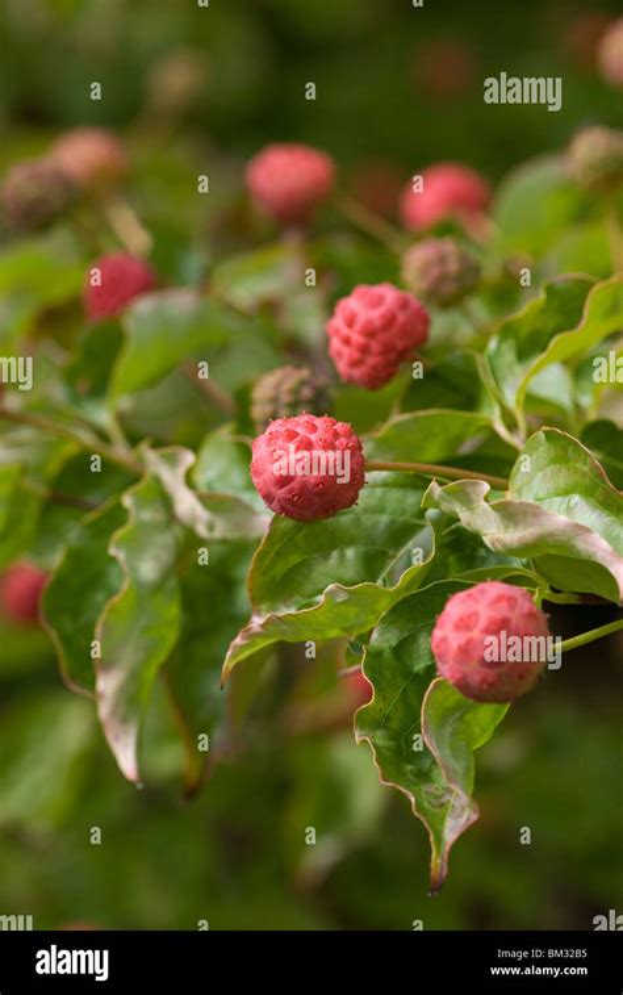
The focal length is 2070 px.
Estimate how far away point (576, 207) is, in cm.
54.6
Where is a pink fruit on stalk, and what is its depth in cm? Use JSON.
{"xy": [490, 642], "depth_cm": 32.3}
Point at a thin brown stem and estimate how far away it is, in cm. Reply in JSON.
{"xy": [437, 472], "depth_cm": 36.7}
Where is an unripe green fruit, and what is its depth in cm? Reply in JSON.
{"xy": [287, 394], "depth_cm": 41.0}
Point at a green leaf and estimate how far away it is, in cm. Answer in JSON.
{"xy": [405, 723], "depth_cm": 35.2}
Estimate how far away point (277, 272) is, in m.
0.516
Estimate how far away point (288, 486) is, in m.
0.345
